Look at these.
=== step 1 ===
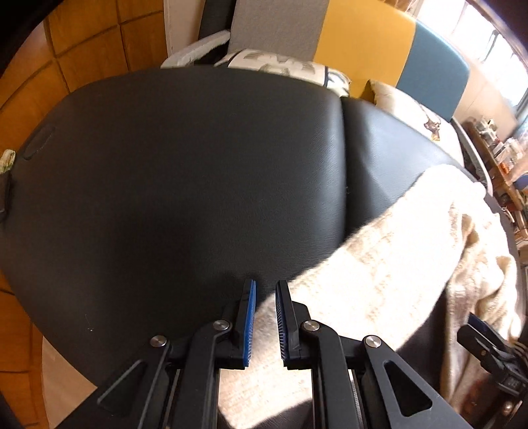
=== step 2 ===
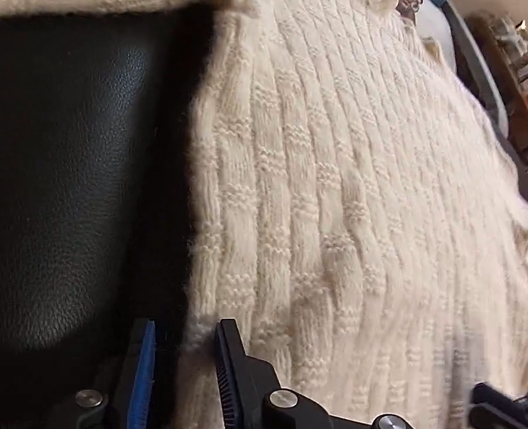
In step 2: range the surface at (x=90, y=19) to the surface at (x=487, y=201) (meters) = 0.392
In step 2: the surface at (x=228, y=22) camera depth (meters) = 0.169
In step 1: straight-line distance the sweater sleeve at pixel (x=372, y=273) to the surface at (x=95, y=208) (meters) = 0.296
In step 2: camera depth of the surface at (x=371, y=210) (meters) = 0.192
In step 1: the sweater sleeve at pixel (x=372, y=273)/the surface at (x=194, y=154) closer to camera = sweater sleeve at pixel (x=372, y=273)
